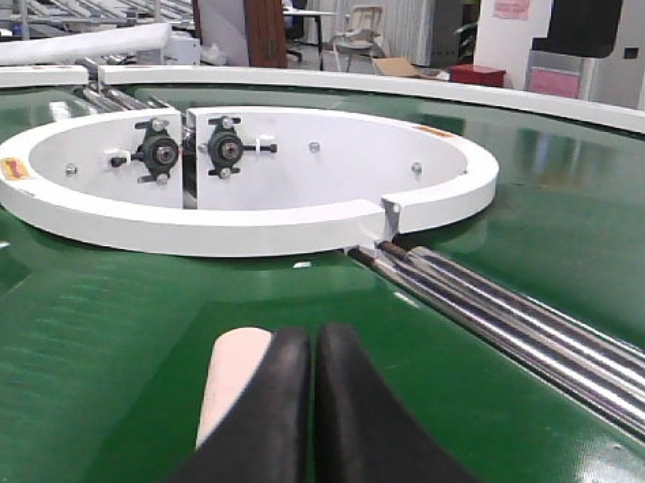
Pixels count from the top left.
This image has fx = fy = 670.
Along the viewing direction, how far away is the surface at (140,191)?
106.0 centimetres
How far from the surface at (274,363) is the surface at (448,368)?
39.6 centimetres
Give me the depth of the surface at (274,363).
10.8 centimetres
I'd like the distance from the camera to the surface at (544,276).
65.4 centimetres
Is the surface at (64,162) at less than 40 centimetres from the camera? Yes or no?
no
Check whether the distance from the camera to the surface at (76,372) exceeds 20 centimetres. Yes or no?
yes
